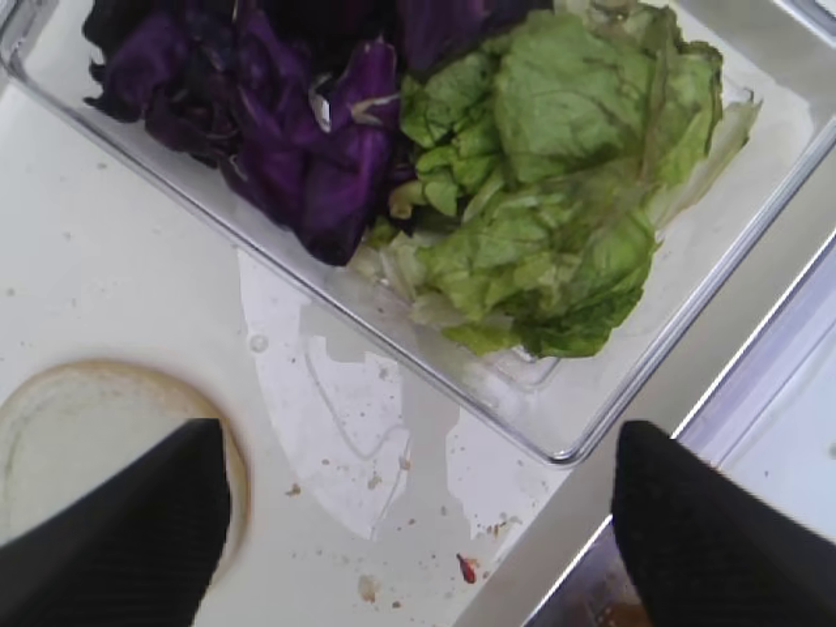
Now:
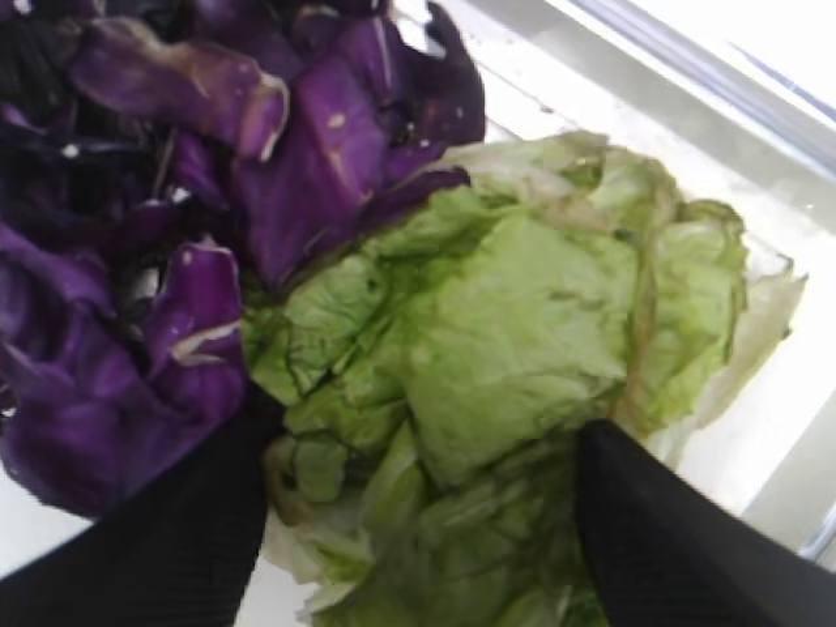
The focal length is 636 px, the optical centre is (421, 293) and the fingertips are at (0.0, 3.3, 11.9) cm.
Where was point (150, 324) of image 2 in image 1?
[333, 97]
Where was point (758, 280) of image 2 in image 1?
[730, 104]
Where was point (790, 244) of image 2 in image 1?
[753, 85]
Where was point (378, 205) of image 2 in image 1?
[493, 20]
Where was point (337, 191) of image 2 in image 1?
[466, 6]
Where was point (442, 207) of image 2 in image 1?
[534, 20]
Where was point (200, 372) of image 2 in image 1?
[362, 133]
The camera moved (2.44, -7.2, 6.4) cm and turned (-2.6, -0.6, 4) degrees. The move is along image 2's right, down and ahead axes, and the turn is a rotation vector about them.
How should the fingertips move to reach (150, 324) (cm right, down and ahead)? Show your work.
In image 1: (333, 97)
Lens distortion: small
With the camera's turn undone = (333, 97) rotated by (2.6, 0.6, -4) degrees = (324, 72)
Parallax in y = 72 - 324 = -252 px
Pixels from centre = 72 - 293 = -221 px
Depth = (focal length * move down - pixels from centre * move ahead) / parallax = (636 * (-7.2) - (-221) * 6.4) / (-252) = (-4579.2 - (-1414.4)) / (-252) = -3164.8 / (-252) = 12.6 cm
Right of the camera = (x - centre x) * depth / focal length = (150 - 421) * 12.6 / 636 = -5.4 cm
Down from the camera = (y - centre y) * depth / focal length = (324 - 293) * 12.6 / 636 = 0.6 cm
From the fingertips = (right, down, depth) - fingertips = (-5.4, 0.6, 12.6) - (0.0, 3.3, 11.9) = (-5.4, -2.7, 0.7) cm
Would the fingertips close on that exact spot? no
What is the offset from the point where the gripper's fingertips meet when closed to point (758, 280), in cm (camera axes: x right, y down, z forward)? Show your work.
In image 1: (730, 104)
Lens distortion: small
With the camera's turn undone = (730, 104) rotated by (2.6, 0.6, -4) degrees = (728, 49)
Parallax in y = 49 - 280 = -231 px
Pixels from centre = 49 - 293 = -244 px
Depth = (focal length * move down - pixels from centre * move ahead) / parallax = (636 * (-7.2) - (-244) * 6.4) / (-231) = (-4579.2 - (-1561.6)) / (-231) = -3017.6 / (-231) = 13.1 cm
Right of the camera = (x - centre x) * depth / focal length = (758 - 421) * 13.1 / 636 = 6.9 cm
Down from the camera = (y - centre y) * depth / focal length = (280 - 293) * 13.1 / 636 = -0.3 cm
From the fingertips = (right, down, depth) - fingertips = (6.9, -0.3, 13.1) - (0.0, 3.3, 11.9) = (6.9, -3.6, 1.2) cm
Would the fingertips close on that exact spot? no
